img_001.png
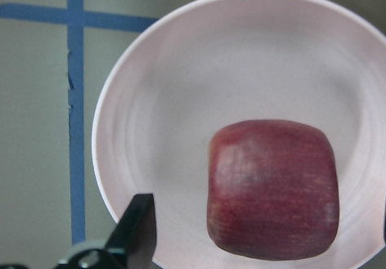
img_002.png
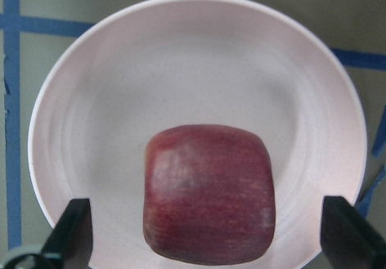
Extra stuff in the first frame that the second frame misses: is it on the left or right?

left

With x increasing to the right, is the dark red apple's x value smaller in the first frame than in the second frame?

no

